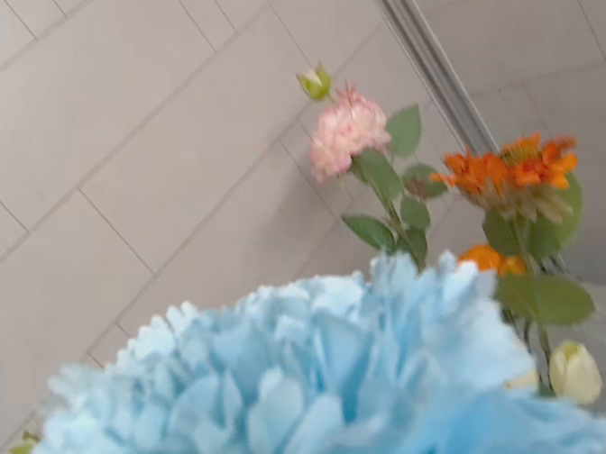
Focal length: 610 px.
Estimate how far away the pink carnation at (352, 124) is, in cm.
51.3
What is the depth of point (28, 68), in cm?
57.2
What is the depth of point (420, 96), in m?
0.87
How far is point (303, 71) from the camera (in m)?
0.76
